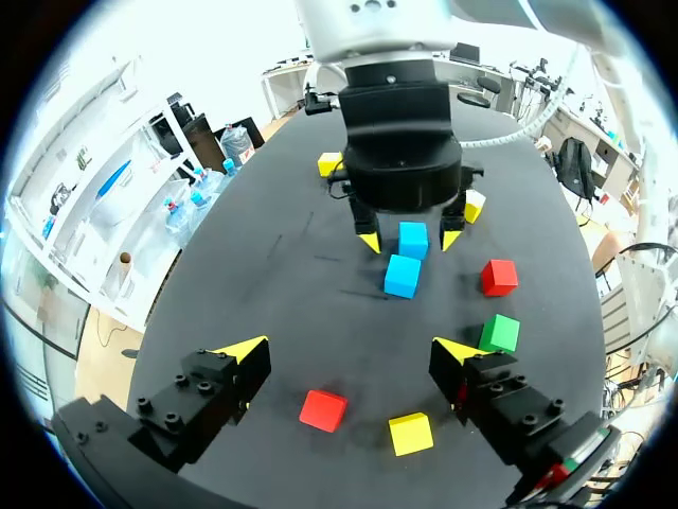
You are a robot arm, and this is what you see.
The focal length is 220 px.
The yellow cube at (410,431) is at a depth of 12.9 centimetres.
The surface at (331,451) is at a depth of 14.7 centimetres.
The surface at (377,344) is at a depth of 20.1 centimetres.
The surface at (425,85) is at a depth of 9.5 centimetres.
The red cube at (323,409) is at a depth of 14.7 centimetres.
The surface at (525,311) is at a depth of 19.0 centimetres.
